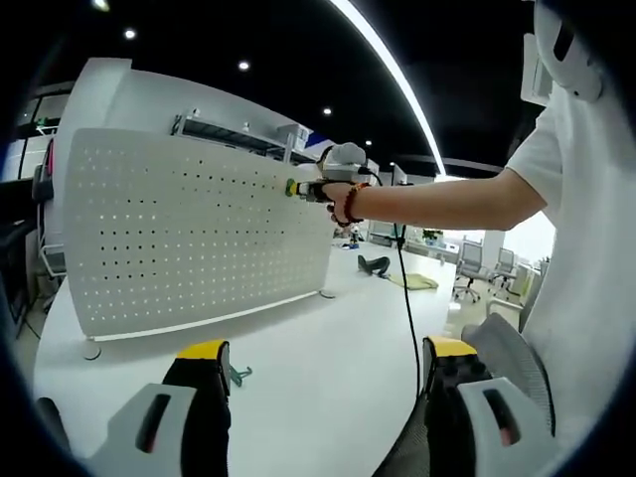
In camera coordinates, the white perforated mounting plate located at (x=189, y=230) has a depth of 0.334 m.
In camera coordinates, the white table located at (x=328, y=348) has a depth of 0.406 m.
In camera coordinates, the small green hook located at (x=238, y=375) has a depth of 0.262 m.
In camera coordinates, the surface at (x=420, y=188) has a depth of 0.274 m.
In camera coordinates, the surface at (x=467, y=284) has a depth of 3.600 m.
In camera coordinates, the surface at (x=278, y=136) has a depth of 3.022 m.
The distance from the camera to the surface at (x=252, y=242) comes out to 0.458 m.
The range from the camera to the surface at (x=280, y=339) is 0.410 m.
